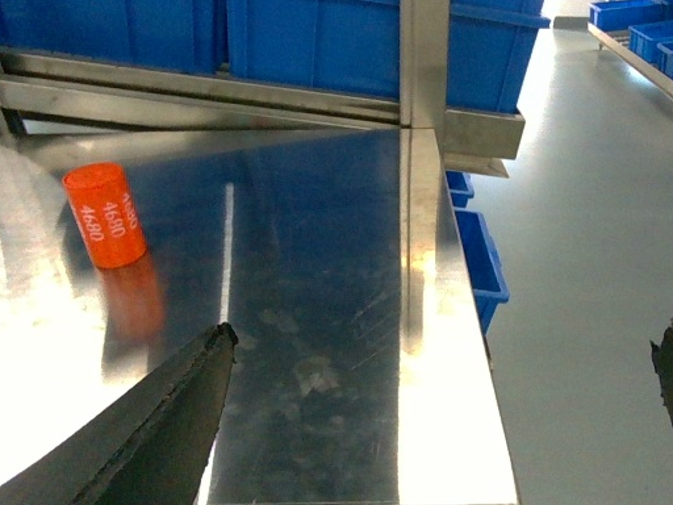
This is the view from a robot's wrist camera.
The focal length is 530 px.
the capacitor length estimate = 9.5 centimeters
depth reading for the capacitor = 44.6 centimeters
